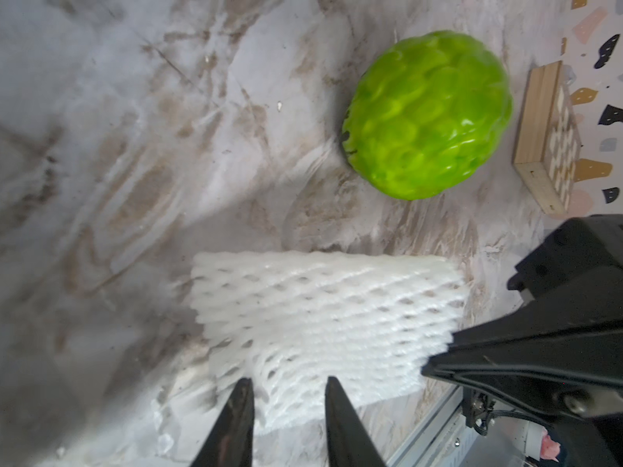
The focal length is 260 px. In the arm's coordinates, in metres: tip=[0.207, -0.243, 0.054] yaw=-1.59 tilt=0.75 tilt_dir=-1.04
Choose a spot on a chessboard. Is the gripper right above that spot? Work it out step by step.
Chessboard: at (549, 141)
Spot straight below the gripper: (271, 374)
Error right in the image ≈ 0.399 m
Error up in the image ≈ 0.142 m
Image right, in the arm's axes = (cos(yaw), sin(yaw)) = (cos(-1.59), sin(-1.59)) = (-0.019, -1.000)
Image up, in the arm's axes = (-sin(yaw), cos(yaw)) = (1.000, -0.019)
Move = error right * image right + error up * image up = 0.399 * (-0.019, -1.000) + 0.142 * (1.000, -0.019) = (0.134, -0.402) m
New position = tip + move = (0.207, -0.243) + (0.134, -0.402) = (0.341, -0.645) m
Distance to move = sqrt(0.134^2 + (-0.402)^2) = 0.424 m
Lined up (within 0.02 m)? 0.424 >= 0.02, so no
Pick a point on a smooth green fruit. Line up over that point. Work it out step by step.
Smooth green fruit: at (429, 111)
Spot straight below the gripper: (271, 374)
Error right in the image ≈ 0.061 m
Error up in the image ≈ 0.100 m
Image right, in the arm's axes = (cos(yaw), sin(yaw)) = (cos(-1.59), sin(-1.59)) = (-0.019, -1.000)
Image up, in the arm's axes = (-sin(yaw), cos(yaw)) = (1.000, -0.019)
Move = error right * image right + error up * image up = 0.061 * (-0.019, -1.000) + 0.100 * (1.000, -0.019) = (0.099, -0.063) m
New position = tip + move = (0.207, -0.243) + (0.099, -0.063) = (0.306, -0.306) m
Distance to move = sqrt(0.099^2 + (-0.063)^2) = 0.117 m
Lined up to begin with (within 0.02 m)? 0.117 >= 0.02, so no
